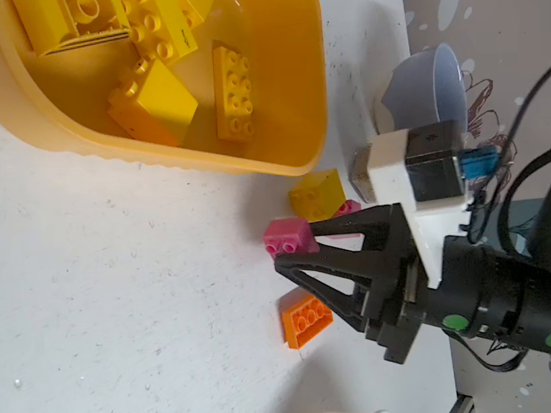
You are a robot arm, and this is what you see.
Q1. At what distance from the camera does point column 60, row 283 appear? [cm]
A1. 23.8 cm.

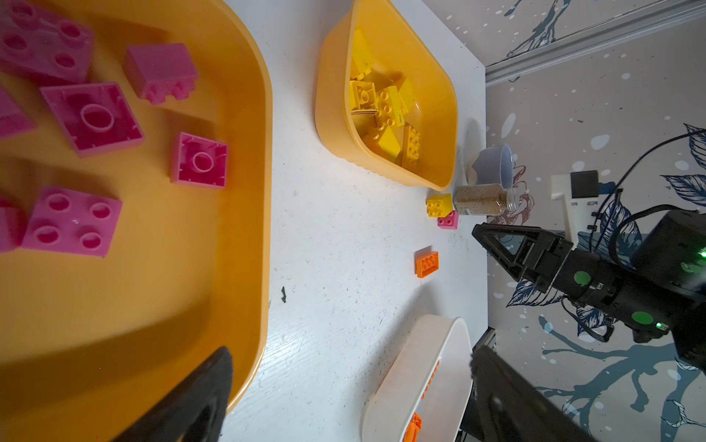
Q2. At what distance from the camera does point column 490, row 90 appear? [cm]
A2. 74.5 cm.

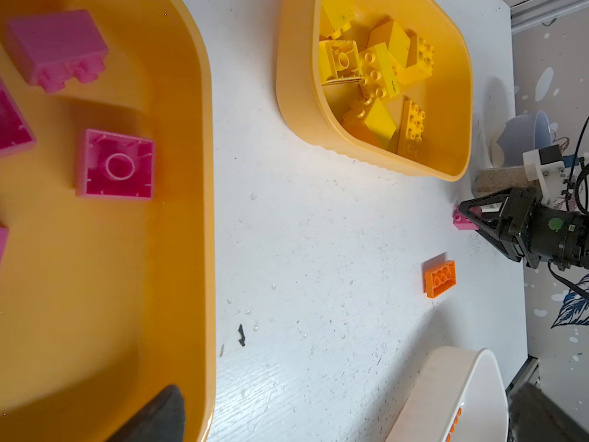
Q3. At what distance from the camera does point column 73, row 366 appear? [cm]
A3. 20.4 cm.

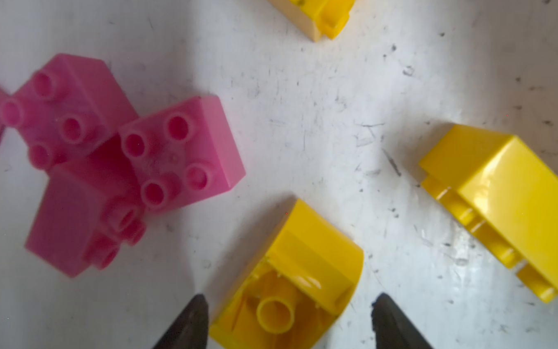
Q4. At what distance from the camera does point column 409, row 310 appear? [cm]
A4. 11.7 cm.

